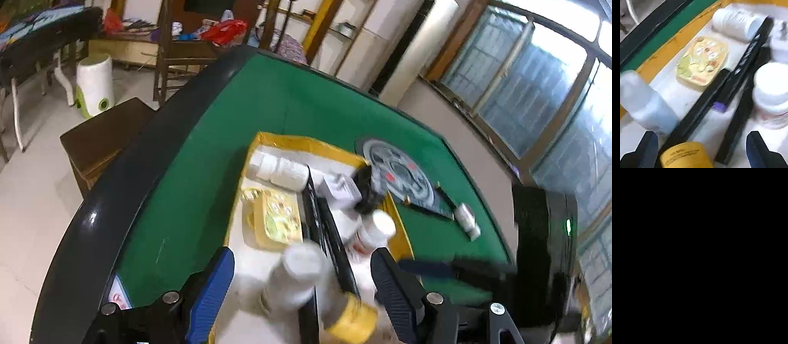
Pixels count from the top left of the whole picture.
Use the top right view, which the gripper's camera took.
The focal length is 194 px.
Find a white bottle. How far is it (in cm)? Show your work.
Location: (644, 101)
Endpoints: (631, 117), (657, 91)
Size in pixels = sqrt((657 - 631)^2 + (117 - 91)^2) = 37 px
True size: about 3.3 cm
Depth = focal length * true size / size in pixels = 194 * 3.3 / 37 = 17.3 cm
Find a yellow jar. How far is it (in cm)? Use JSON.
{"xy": [688, 166], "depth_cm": 14.3}
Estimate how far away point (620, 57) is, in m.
0.32
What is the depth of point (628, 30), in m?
1.85
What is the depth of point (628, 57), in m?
0.31
